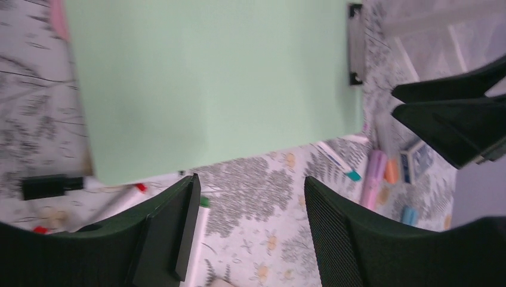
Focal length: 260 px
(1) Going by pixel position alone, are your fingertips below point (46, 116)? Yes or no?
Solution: Yes.
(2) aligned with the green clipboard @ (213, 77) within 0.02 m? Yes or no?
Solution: No
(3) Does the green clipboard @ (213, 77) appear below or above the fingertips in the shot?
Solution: The green clipboard @ (213, 77) appears above the fingertips in the shot.
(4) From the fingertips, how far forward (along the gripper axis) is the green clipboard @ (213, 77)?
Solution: The green clipboard @ (213, 77): 113 mm.
